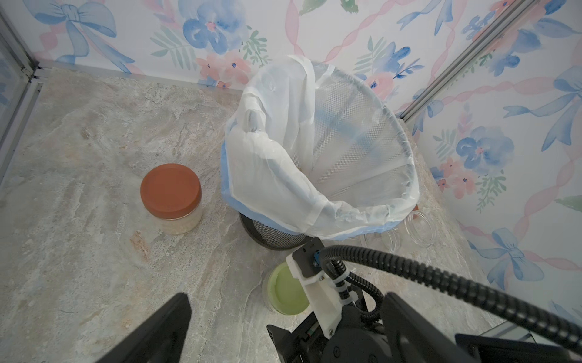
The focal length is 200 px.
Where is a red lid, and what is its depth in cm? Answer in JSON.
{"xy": [170, 191], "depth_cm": 30.7}
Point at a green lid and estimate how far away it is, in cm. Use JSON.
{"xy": [288, 299], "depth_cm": 33.7}
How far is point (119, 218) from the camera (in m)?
0.367
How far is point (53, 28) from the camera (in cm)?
43.3
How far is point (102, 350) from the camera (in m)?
0.291
